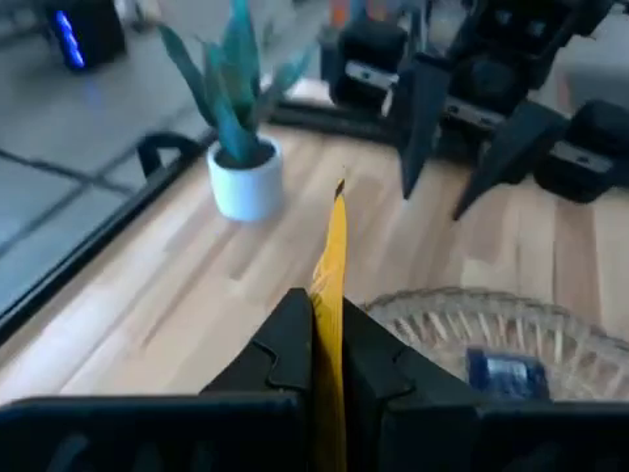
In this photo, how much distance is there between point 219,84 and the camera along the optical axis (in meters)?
0.429

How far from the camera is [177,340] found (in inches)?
16.38

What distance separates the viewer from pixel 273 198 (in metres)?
0.547

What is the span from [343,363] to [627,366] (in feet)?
1.409

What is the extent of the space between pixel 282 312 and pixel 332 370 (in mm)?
16

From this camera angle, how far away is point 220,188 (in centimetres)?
53.6

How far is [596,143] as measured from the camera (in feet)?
0.840

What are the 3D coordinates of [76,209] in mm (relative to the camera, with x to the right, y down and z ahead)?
(-1145, -129, 1960)

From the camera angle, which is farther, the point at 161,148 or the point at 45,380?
the point at 161,148

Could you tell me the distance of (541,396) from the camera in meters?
0.365

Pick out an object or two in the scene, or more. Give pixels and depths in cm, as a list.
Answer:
- yellow tea sachet (330, 283): 9.2 cm

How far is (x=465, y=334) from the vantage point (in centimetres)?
41.9

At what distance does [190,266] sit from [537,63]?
390mm

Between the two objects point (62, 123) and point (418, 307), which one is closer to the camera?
point (418, 307)

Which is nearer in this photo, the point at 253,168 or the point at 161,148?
the point at 253,168

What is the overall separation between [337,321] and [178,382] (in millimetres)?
347

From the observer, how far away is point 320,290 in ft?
0.318

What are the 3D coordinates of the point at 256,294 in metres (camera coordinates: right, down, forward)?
(-0.065, 0.064, 0.464)
